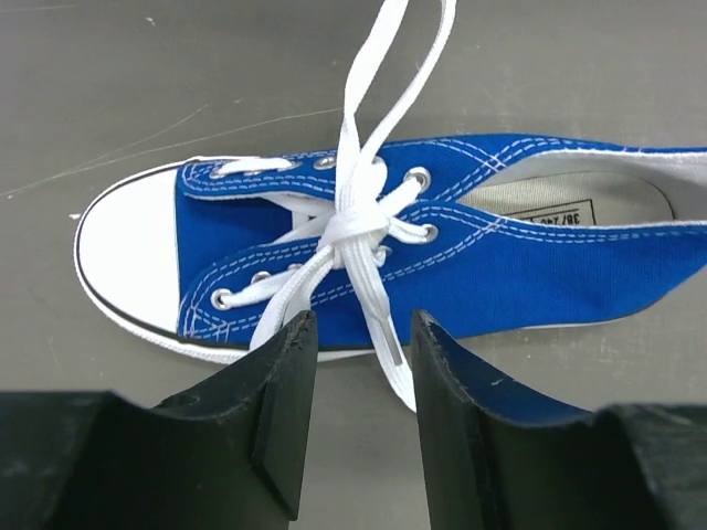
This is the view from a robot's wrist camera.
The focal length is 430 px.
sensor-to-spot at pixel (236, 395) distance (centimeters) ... 8
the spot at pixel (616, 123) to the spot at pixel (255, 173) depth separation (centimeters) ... 4
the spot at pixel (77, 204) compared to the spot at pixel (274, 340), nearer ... spot at pixel (274, 340)
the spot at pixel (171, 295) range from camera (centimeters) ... 17
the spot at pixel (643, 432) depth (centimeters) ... 3
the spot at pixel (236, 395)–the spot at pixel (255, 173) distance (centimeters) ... 10
